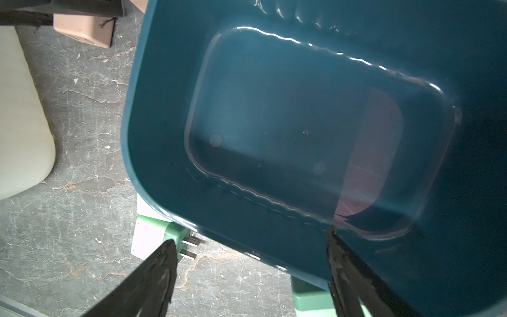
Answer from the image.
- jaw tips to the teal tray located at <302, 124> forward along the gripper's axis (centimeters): 9.6
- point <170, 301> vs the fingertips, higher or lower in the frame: lower
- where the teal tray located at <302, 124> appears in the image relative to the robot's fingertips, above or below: above
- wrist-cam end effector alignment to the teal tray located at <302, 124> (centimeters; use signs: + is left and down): [-4.7, -3.9]
